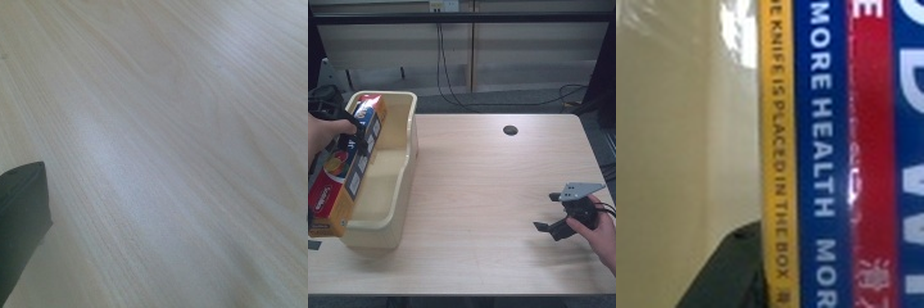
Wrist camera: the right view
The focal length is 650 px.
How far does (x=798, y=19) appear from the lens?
3.33 inches

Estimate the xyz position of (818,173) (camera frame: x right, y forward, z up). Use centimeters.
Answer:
(0.6, 8.3, -0.2)

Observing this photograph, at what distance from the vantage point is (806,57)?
8.4 centimetres

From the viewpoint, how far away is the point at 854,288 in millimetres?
80

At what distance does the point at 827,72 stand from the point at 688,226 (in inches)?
9.19

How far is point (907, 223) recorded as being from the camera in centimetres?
8.0

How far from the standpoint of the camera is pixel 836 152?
8.2 centimetres

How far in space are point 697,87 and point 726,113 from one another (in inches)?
1.10

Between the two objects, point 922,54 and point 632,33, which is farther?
point 632,33

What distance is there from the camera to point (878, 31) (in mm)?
83

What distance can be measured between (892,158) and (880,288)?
0.017 m

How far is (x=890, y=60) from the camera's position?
0.082m

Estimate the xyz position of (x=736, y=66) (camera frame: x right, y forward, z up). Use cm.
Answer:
(-1.6, 35.1, 4.5)

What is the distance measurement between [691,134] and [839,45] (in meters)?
0.240

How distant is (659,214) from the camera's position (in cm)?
26.2

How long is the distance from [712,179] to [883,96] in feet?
0.881

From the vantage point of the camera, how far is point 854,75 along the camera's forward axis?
0.272 ft

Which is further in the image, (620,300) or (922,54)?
(620,300)

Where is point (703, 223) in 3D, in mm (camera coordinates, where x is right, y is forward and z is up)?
(-33, 340, -36)
